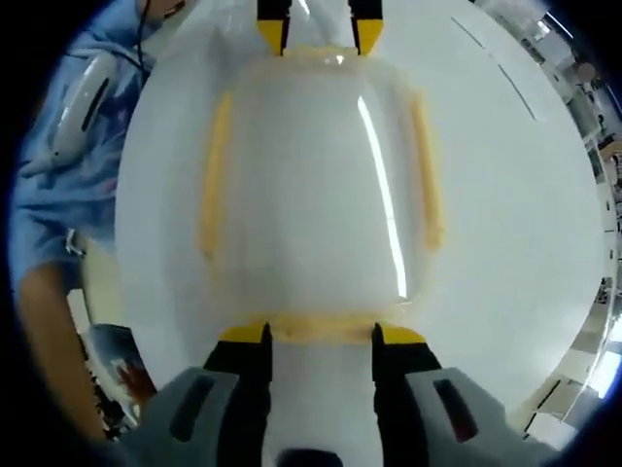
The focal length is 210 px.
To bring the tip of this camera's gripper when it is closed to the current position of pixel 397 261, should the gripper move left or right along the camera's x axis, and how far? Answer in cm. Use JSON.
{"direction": "right", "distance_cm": 3.6}

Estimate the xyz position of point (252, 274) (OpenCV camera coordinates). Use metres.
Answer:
(-0.045, 0.024, 0.123)

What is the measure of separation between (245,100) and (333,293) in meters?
0.164

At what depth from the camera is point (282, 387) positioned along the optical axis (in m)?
0.117

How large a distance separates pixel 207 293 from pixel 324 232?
0.091 meters

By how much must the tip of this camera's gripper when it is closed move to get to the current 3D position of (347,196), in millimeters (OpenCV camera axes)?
(4, -81, 0)

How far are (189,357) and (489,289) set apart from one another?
0.252 metres

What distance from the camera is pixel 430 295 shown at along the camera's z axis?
0.123 metres

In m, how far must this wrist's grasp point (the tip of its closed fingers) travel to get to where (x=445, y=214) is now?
0.105

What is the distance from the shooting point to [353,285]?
12.3 cm

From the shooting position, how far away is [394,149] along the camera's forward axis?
131 mm

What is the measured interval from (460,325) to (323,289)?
0.112 metres

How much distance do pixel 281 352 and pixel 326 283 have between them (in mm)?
58

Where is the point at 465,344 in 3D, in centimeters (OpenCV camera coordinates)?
(11.7, 8.9, 12.0)

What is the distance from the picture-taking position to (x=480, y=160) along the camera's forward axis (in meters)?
0.133

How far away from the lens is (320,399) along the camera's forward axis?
0.116 metres

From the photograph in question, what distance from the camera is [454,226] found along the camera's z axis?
0.127 meters

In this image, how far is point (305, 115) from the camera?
0.132 metres

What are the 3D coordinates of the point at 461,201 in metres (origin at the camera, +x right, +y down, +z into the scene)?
(0.106, -0.026, 0.129)

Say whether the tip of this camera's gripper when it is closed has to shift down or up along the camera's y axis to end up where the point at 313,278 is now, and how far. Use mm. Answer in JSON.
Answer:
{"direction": "up", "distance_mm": 30}

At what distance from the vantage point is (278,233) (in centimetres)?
12.5

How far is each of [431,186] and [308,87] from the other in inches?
4.90
